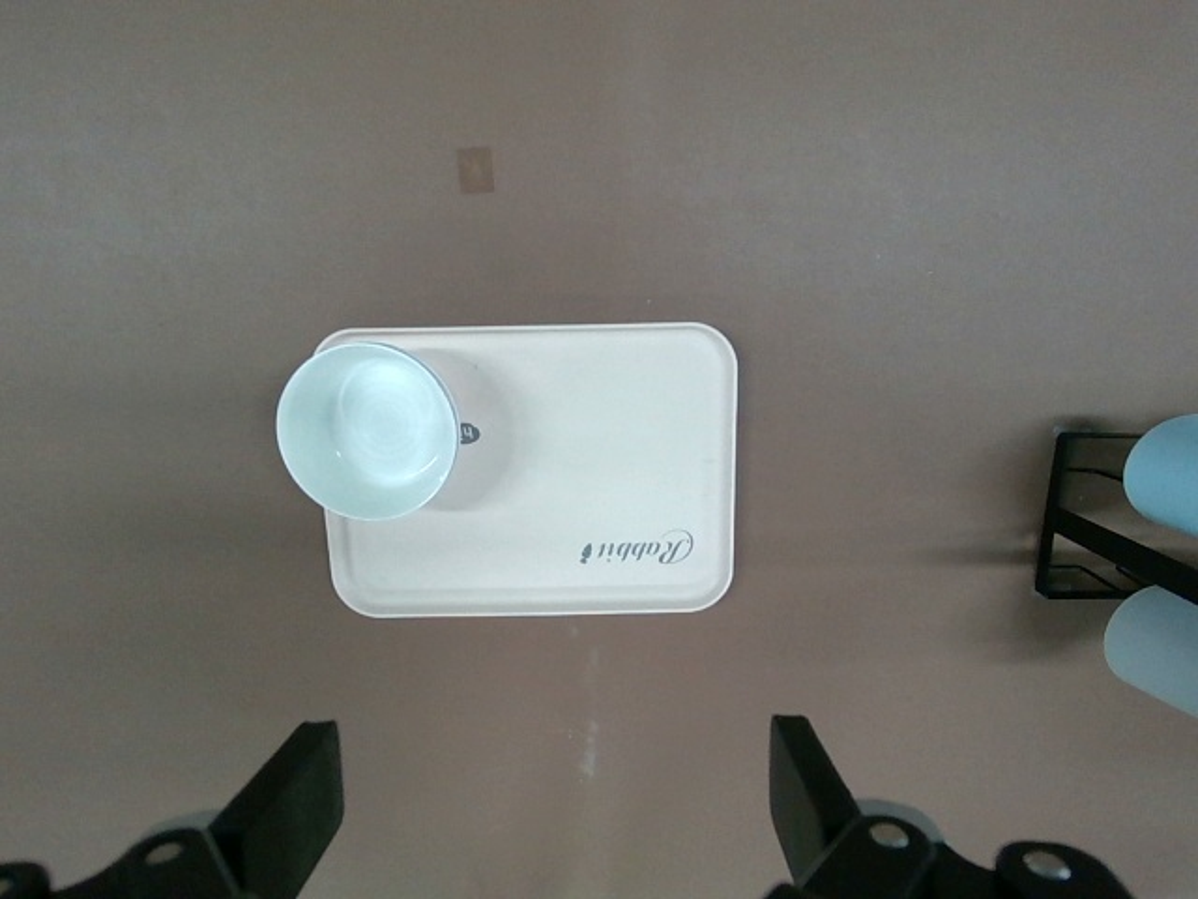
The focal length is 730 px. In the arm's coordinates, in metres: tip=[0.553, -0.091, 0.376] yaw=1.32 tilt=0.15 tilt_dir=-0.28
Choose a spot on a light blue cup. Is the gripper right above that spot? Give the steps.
Light blue cup: pixel (367, 416)
Spot straight below the gripper: (592, 417)
Gap right in the picture ≈ -0.161 m
Gap up in the picture ≈ 0.006 m
Picture right, in the arm's axes = (cos(yaw), sin(yaw)) = (cos(1.32), sin(1.32)) = (0.248, 0.969)
Picture up, in the arm's axes = (-sin(yaw), cos(yaw)) = (-0.969, 0.248)
Move = gap right × picture right + gap up × picture up = -0.161 × (0.248, 0.969) + 0.006 × (-0.969, 0.248) = (-0.046, -0.155) m
Goal = tip + move = (0.553, -0.091) + (-0.046, -0.155) = (0.507, -0.246) m
Length of the move = √((-0.046)² + (-0.155)²) = 0.162 m
Lined up (within 0.02 m)? 0.162 ≥ 0.02, so no
